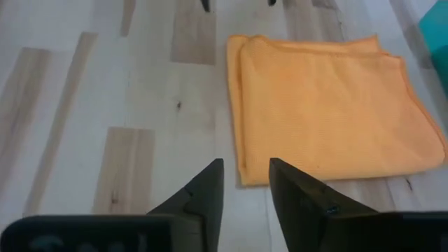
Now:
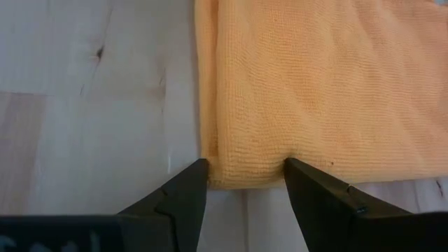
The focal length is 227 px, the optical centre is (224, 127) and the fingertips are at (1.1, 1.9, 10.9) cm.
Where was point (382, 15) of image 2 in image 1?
[353, 68]
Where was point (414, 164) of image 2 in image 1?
[379, 165]
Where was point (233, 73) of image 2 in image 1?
[252, 115]
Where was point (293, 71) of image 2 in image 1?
[291, 111]
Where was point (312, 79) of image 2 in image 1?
[303, 114]
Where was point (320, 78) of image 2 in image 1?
[309, 113]
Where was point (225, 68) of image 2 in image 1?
[247, 113]
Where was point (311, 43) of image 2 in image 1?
[302, 92]
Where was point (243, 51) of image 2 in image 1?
[257, 101]
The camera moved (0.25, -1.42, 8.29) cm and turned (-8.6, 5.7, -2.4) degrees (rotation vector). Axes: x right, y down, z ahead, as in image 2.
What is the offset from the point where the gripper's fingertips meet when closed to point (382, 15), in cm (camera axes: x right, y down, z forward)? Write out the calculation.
Same point in image 1: (353, 68)
Lens distortion: small
With the camera's turn undone = (353, 68) rotated by (8.6, -5.7, 2.4) degrees = (333, 39)
Parallax in x = 333 − 382 = -49 px
Pixels from centre = 333 − 224 = 109 px
Depth = (focal length × move right − pixels from centre × move ahead) ÷ parallax = (227 × 0.25 − 109 × 8.29) ÷ (-49) = (56.75 − 903.61) ÷ (-49) = -846.86 ÷ (-49) = 17.3 cm
Right of the camera ≈ 12.2 cm
Down from the camera ≈ -8.7 cm
Offset = (right, down, depth) − fingertips = (12.2, -8.7, 17.3) − (1.1, 1.9, 10.9) = (11.1, -10.6, 6.4) cm
Between the fingers? no
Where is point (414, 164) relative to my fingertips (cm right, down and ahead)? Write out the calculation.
Same point in image 1: (379, 165)
Lens distortion: small
With the camera's turn undone = (379, 165) rotated by (8.6, -5.7, 2.4) degrees = (345, 135)
Parallax in x = 345 − 414 = -69 px
Pixels from centre = 345 − 224 = 121 px
Depth = (focal length × move right − pixels from centre × move ahead) ÷ parallax = (227 × 0.25 − 121 × 8.29) ÷ (-69) = (56.75 − 1003.09) ÷ (-69) = -946.34 ÷ (-69) = 13.7 cm
Right of the camera = (x − centre x) × depth ÷ focal length = (414 − 224) × 13.7 ÷ 227 = 11.5 cm
Down from the camera = (y − centre y) × depth ÷ focal length = (164 − 127) × 13.7 ÷ 227 = 2.2 cm
Offset = (right, down, depth) − fingertips = (11.5, 2.2, 13.7) − (1.1, 1.9, 10.9) = (10.4, 0.3, 2.8) cm
Between the fingers? no
